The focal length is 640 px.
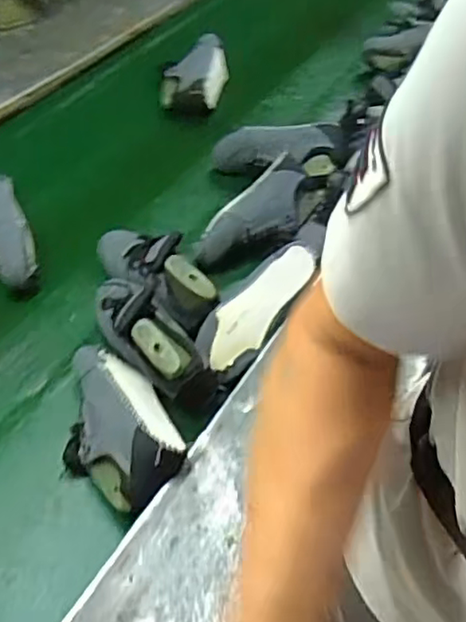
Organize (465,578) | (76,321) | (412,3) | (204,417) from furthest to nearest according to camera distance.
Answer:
1. (412,3)
2. (76,321)
3. (204,417)
4. (465,578)

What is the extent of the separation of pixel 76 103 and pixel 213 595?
1059 millimetres

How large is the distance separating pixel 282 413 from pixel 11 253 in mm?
767

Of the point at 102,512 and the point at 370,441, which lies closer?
the point at 370,441

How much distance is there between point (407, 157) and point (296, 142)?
96.6 centimetres

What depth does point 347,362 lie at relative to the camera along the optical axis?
1.348 feet

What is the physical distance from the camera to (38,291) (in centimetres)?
107.9

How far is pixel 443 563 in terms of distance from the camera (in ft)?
1.51

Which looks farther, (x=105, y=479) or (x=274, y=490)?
(x=105, y=479)

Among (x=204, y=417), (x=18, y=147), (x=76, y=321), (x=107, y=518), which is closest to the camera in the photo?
(x=107, y=518)

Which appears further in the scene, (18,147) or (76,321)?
(18,147)

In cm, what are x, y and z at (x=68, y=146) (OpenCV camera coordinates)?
(-33.9, -34.2, 131.3)

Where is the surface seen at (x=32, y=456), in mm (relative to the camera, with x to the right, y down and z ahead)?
(-276, 200, 901)

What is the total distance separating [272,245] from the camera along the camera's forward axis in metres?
1.14

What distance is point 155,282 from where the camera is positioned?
3.290 feet

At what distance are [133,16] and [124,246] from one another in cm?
91.4

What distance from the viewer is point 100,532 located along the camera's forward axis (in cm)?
82.4

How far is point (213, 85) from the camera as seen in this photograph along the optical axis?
1366 millimetres

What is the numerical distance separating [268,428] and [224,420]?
1.523ft

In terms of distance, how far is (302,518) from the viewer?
386 millimetres

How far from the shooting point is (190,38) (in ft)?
5.61

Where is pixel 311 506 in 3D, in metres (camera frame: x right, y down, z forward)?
(0.047, 0.117, 0.389)

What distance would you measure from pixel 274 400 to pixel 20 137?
107.3 centimetres
